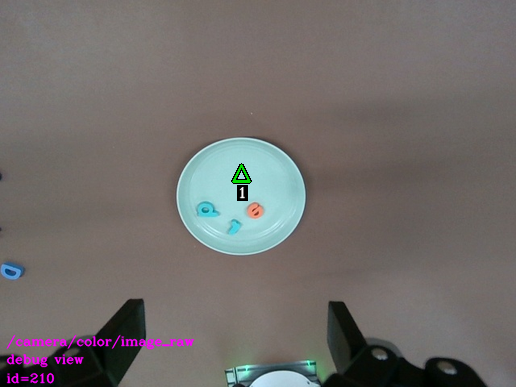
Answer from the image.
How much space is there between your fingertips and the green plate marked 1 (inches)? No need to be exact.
13 inches in a straight line.
